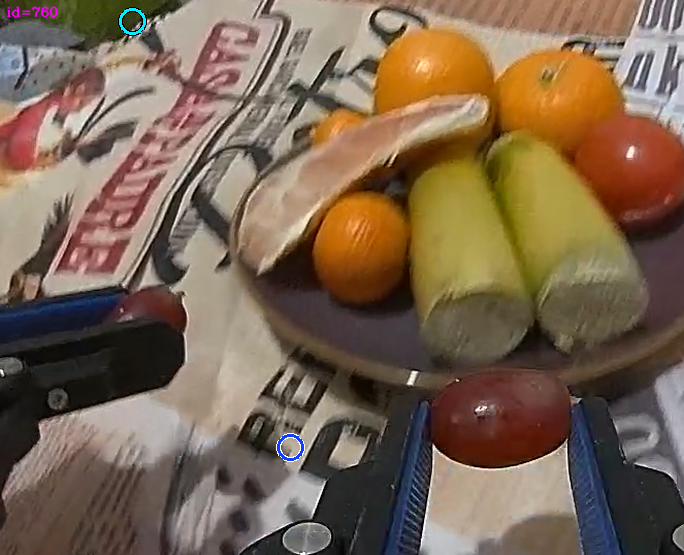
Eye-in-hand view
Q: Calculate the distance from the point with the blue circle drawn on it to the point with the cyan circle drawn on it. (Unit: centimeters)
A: 155.1 centimetres.
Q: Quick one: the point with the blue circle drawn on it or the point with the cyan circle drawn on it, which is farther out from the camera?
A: The point with the cyan circle drawn on it.
